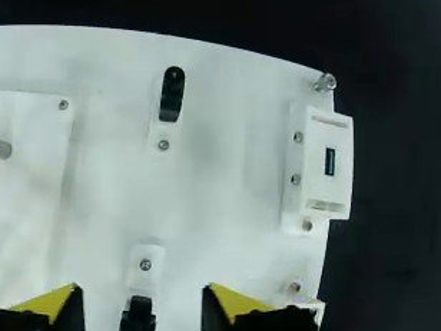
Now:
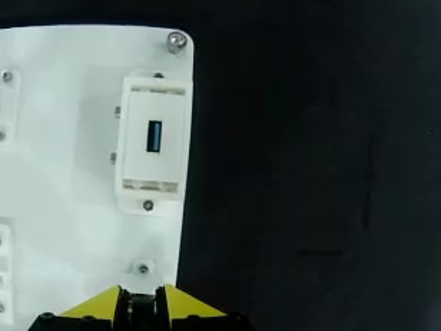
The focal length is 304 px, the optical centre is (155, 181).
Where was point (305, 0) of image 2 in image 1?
[395, 59]
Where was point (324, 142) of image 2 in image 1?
[411, 177]
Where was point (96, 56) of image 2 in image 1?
[259, 83]
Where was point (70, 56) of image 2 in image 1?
[235, 78]
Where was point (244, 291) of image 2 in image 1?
[356, 304]
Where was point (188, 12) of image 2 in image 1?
[322, 58]
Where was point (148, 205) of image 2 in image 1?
[307, 226]
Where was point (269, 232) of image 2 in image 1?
[377, 251]
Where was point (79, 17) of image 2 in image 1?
[234, 43]
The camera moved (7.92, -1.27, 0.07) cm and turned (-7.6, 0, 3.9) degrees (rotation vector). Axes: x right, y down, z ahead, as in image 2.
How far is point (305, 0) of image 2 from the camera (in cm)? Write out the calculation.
In image 1: (395, 59)
Lens distortion: too large to triangulate
Depth by eye ≈ 14.3 cm
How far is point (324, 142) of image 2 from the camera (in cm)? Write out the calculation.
In image 1: (411, 177)
Lens distortion: too large to triangulate
Depth by eye ≈ 14.8 cm
